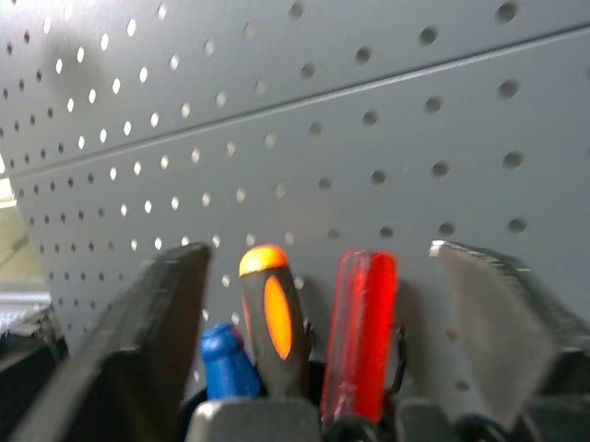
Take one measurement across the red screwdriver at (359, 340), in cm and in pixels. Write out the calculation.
Physical size ≈ 2.3 cm
Edges: (329, 337), (390, 344)
Size in pixels = √((390 − 329)² + (344 − 337)²) = 61 px
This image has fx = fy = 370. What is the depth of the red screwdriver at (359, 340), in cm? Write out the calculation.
Distance = focal length × physical size ÷ size in pixels = 370 × 2.3 ÷ 61 = 14.0 cm
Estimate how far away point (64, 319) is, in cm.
32.4
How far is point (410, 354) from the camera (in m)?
0.167
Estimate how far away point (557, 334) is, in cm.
6.2
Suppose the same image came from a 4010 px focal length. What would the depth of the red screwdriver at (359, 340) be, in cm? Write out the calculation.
Distance = focal length × physical size ÷ size in pixels = 4010 × 2.3 ÷ 61 = 151.2 cm
